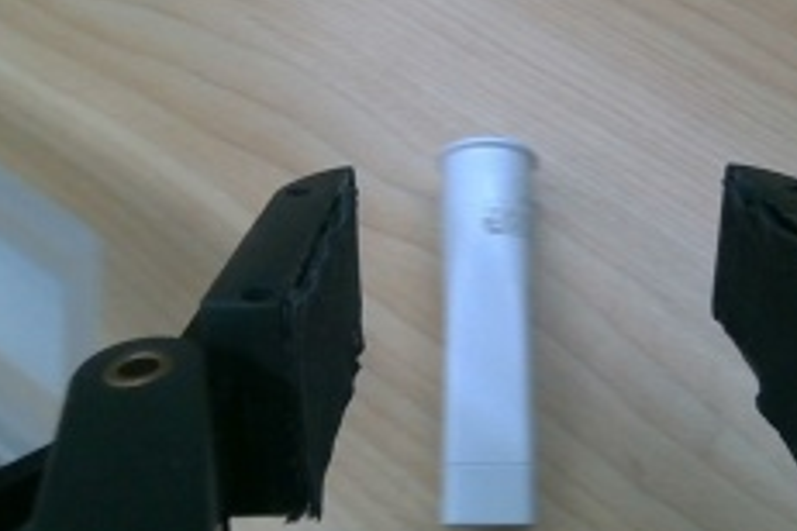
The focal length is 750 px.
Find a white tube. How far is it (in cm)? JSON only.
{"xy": [488, 353], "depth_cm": 16.6}
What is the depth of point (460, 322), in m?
0.170
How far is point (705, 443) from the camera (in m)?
0.175
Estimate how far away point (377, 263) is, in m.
0.199
